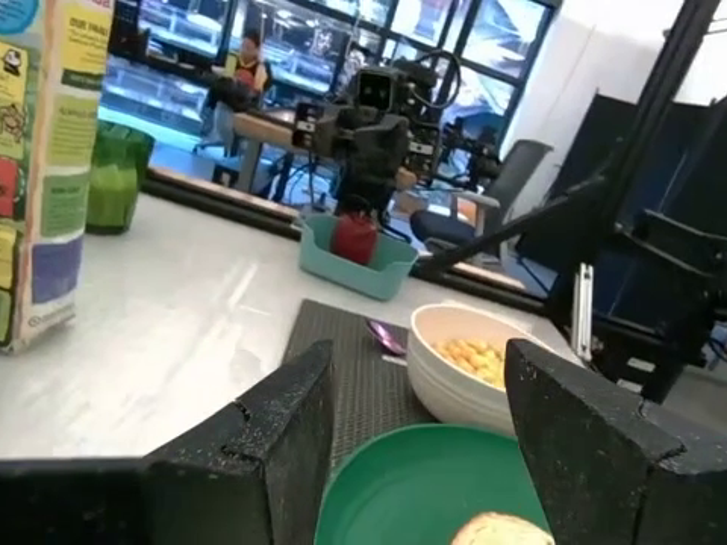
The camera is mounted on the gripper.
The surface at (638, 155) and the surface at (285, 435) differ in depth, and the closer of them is the surface at (285, 435).
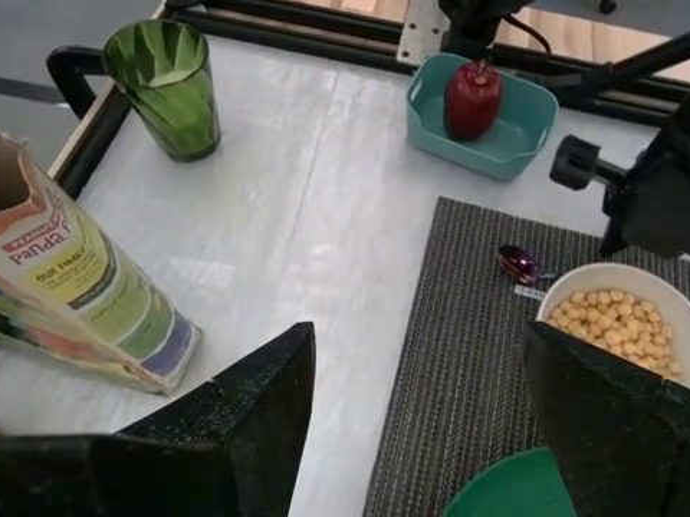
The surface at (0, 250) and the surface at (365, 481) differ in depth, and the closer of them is the surface at (0, 250).
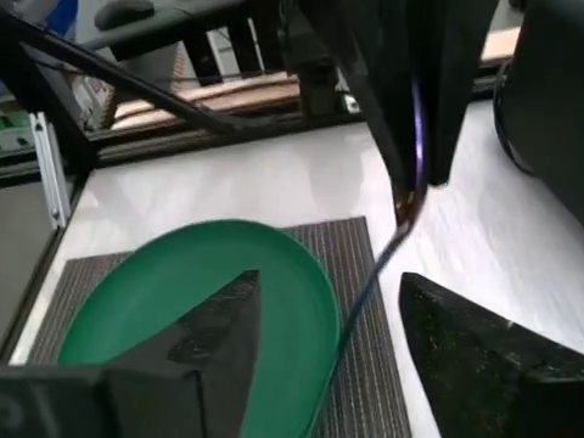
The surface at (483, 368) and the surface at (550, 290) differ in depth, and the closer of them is the surface at (483, 368).
